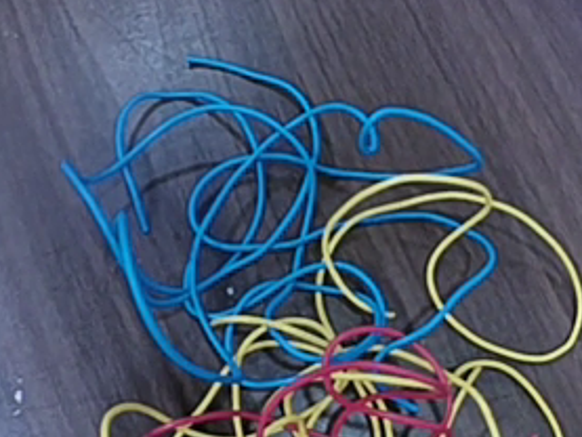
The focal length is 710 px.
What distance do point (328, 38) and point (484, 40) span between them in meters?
0.057

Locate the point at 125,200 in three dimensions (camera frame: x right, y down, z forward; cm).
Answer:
(-5.2, -0.6, 22.2)

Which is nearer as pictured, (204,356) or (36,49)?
(204,356)

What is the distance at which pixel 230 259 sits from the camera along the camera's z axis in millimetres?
217

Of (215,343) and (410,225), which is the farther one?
(410,225)

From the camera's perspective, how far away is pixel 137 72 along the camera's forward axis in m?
0.237

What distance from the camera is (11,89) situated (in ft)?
0.764

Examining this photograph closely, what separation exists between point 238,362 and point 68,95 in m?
0.107

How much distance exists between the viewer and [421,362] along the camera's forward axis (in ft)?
0.669

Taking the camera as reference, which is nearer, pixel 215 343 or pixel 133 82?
pixel 215 343

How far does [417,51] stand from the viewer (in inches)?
9.68

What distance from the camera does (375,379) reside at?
0.655ft

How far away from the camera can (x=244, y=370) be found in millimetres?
206

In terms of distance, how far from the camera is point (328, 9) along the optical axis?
0.819 feet

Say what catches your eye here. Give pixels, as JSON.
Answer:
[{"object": "red strands", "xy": [375, 435]}, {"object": "yellow strands", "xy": [456, 267]}]

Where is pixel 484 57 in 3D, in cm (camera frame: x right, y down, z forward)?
(6.9, -5.9, 24.7)

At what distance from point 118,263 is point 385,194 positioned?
0.284 feet

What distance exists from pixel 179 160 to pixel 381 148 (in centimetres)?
6.6
